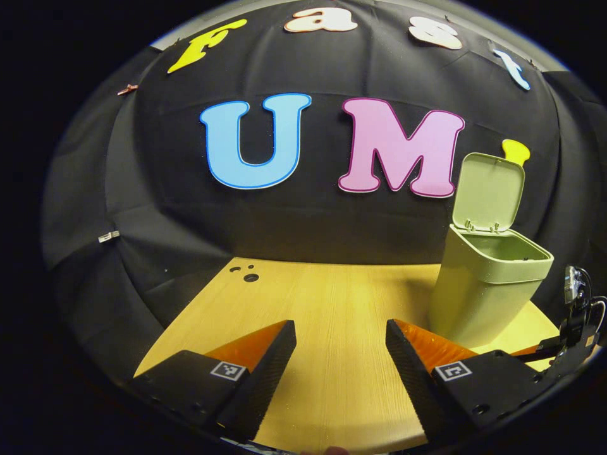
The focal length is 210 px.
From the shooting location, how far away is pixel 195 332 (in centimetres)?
40.5

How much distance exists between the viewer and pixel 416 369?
64 mm

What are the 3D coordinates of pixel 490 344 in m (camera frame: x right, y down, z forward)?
(0.429, 0.326, 0.242)

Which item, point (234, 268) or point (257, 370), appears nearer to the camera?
point (257, 370)

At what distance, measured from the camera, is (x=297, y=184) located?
53.8 cm

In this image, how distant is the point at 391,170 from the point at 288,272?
0.504 m

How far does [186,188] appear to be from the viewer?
1.860 feet

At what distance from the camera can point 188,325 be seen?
42.6 cm

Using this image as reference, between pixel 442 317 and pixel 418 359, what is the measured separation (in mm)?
368

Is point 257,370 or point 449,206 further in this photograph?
point 449,206

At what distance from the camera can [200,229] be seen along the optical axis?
65.9cm

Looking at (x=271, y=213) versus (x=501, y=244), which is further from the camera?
(x=271, y=213)

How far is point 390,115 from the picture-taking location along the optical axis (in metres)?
0.402

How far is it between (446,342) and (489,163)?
450mm

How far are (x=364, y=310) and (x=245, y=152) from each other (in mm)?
574

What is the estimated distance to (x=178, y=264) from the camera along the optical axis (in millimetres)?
718

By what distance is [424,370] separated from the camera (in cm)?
6.0

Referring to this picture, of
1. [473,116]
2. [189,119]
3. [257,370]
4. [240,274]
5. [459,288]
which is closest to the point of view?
[257,370]

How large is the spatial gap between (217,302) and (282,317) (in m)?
0.212

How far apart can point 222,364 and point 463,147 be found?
2.153ft

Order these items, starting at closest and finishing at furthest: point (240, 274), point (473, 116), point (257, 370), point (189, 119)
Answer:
1. point (257, 370)
2. point (473, 116)
3. point (189, 119)
4. point (240, 274)

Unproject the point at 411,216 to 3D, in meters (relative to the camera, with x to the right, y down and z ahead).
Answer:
(0.318, -0.040, 0.542)

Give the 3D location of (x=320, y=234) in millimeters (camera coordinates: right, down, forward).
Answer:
(51, 23, 625)
